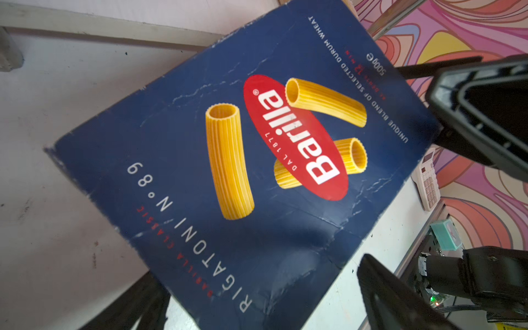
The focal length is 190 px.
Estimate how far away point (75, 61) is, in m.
0.164
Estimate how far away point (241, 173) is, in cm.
9.1
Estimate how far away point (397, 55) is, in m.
0.596
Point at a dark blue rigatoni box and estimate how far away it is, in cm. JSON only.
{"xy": [244, 168], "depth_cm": 9.2}
